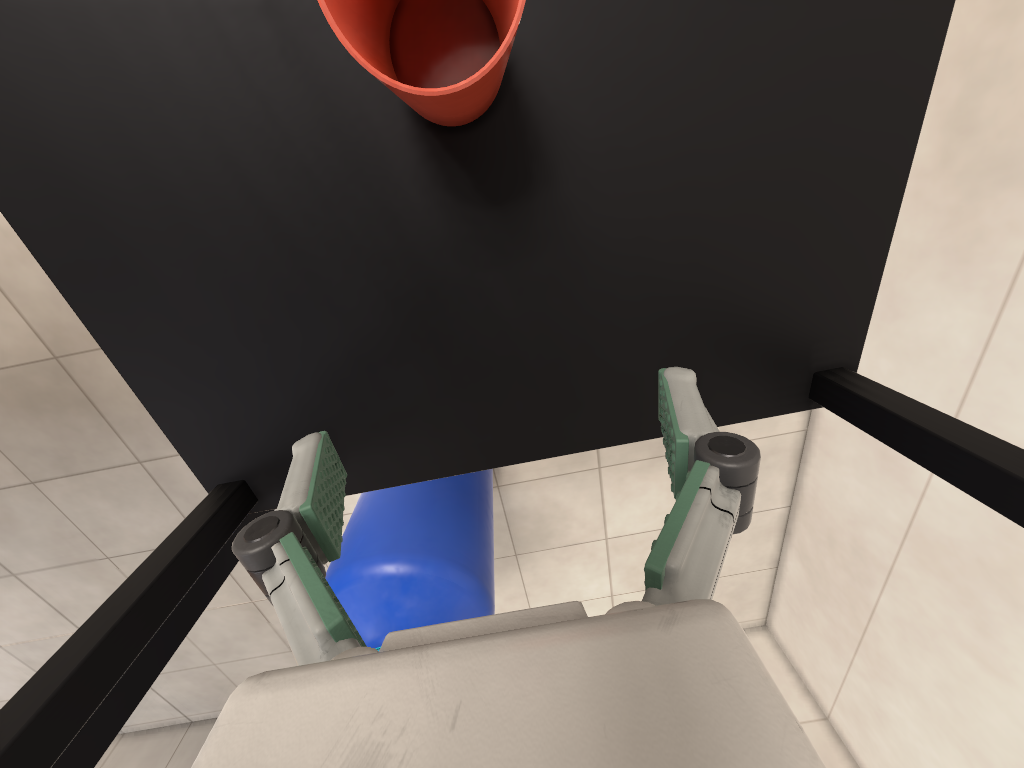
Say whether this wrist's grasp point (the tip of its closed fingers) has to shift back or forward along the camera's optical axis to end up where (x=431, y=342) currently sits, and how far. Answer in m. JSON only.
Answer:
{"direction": "forward", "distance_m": 0.106}

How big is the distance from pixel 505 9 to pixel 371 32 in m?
0.06

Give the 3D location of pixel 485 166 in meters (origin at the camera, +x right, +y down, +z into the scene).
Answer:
(-0.016, -0.129, 0.217)

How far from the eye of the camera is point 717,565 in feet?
0.26

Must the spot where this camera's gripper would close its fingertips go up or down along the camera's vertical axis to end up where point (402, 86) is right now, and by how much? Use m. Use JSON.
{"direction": "up", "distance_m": 0.121}

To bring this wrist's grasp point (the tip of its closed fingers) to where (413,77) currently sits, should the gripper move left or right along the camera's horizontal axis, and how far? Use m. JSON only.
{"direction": "left", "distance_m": 0.044}

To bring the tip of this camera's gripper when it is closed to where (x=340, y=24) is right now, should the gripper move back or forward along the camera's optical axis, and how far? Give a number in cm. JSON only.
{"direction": "back", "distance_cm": 3.2}

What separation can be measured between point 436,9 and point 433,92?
0.315ft

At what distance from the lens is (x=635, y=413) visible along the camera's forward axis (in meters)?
0.30

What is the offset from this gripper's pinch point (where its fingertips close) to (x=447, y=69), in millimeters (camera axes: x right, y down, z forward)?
(-27, -180, 32)

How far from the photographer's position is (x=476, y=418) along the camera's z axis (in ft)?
0.96

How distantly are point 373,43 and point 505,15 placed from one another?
6.0 cm

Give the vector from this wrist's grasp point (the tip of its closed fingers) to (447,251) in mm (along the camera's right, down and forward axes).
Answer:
(-35, -103, 80)

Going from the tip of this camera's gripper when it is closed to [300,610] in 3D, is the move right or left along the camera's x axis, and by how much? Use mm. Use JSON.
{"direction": "left", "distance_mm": 42}

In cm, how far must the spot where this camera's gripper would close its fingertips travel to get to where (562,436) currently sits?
15.9

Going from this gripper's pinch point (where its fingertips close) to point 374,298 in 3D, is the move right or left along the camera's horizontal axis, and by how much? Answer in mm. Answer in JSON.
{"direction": "left", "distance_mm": 86}

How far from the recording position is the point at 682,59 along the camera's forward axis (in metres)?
0.20

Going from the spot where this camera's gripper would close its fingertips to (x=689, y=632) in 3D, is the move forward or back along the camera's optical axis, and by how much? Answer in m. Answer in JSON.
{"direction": "back", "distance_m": 0.107}

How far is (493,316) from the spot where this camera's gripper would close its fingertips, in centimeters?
12.0

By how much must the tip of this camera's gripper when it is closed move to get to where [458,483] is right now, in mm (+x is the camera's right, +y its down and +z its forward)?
(-104, 189, 600)
